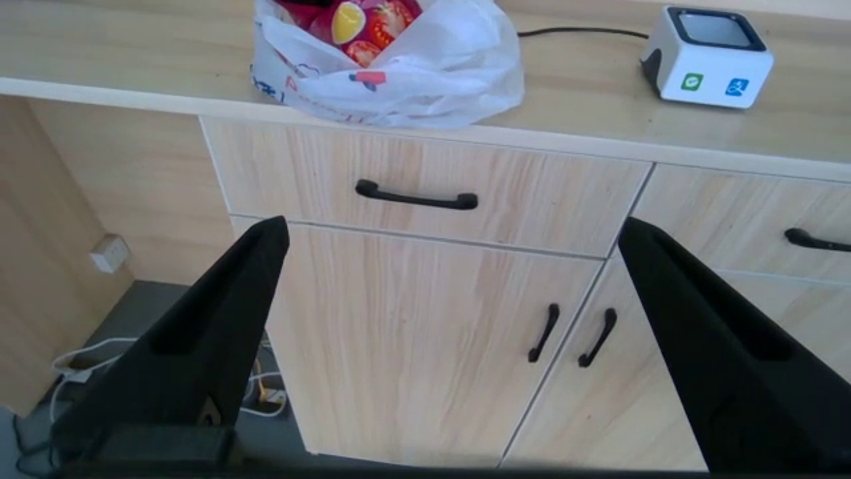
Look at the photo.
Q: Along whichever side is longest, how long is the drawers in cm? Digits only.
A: 44.7
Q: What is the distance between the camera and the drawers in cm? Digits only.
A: 44.7
